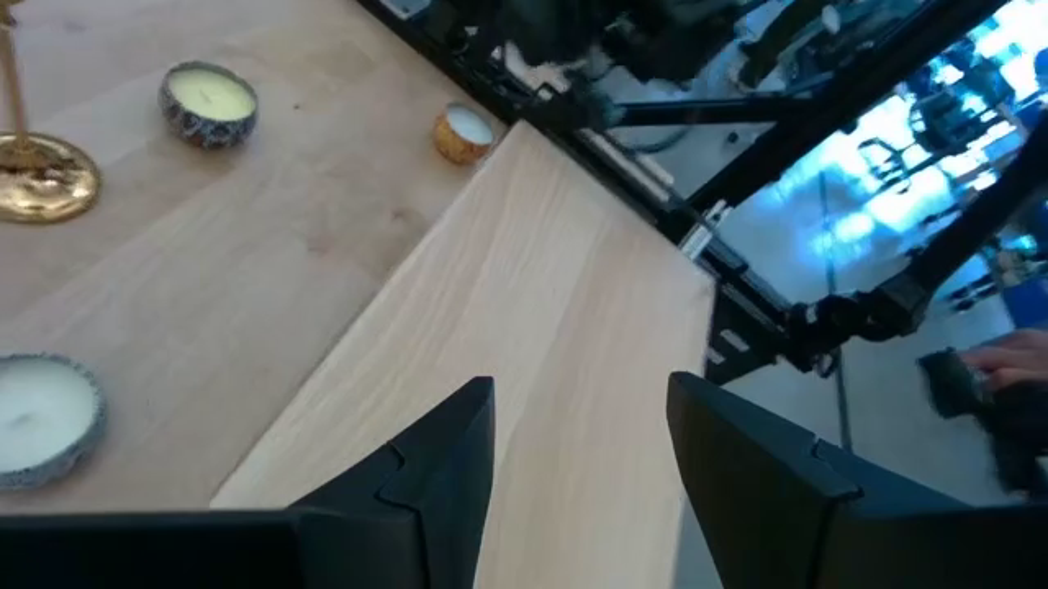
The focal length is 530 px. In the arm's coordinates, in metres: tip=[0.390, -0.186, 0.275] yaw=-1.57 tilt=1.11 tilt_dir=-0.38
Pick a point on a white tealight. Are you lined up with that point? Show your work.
White tealight: pixel (53, 416)
Where the gripper would land if lowered vertically: (250, 573)
Gap right in the image ≈ -0.111 m
Gap up in the image ≈ 0.055 m
Image right, in the arm's axes = (cos(yaw), sin(yaw)) = (cos(-1.57), sin(-1.57)) = (0.001, -1.000)
Image up, in the arm's axes = (-sin(yaw), cos(yaw)) = (1.000, 0.001)
Move = gap right × image right + gap up × image up = -0.111 × (0.001, -1.000) + 0.055 × (1.000, 0.001) = (0.055, 0.111) m
Goal = tip + move = (0.390, -0.186) + (0.055, 0.111) = (0.445, -0.075) m
Length of the move = √(0.055² + 0.111²) = 0.124 m
Lined up (within 0.02 m)? 0.124 ≥ 0.02, so no
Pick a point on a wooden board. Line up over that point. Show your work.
Wooden board: pixel (544, 296)
Where the gripper would land if lowered vertically: (250, 573)
Gap right in the image ≈ 0.088 m
Gap up in the image ≈ 0.135 m
Image right, in the arm's axes = (cos(yaw), sin(yaw)) = (cos(-1.57), sin(-1.57)) = (0.001, -1.000)
Image up, in the arm's axes = (-sin(yaw), cos(yaw)) = (1.000, 0.001)
Move = gap right × image right + gap up × image up = 0.088 × (0.001, -1.000) + 0.135 × (1.000, 0.001) = (0.135, -0.088) m
Goal = tip + move = (0.390, -0.186) + (0.135, -0.088) = (0.525, -0.274) m
Length of the move = √(0.135² + (-0.088)²) = 0.161 m
Lined up before the move (within 0.02 m)? 0.161 ≥ 0.02, so no
